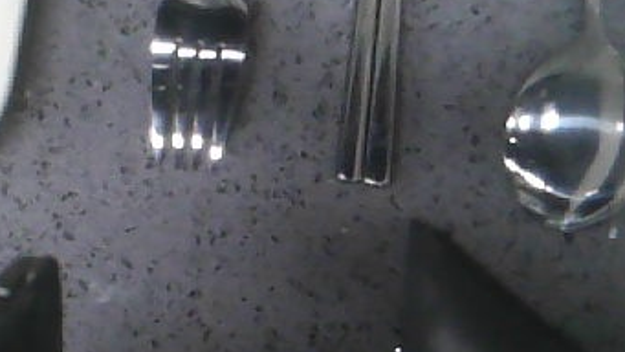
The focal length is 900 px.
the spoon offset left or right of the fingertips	9.0 cm to the right
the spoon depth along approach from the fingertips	12.2 cm
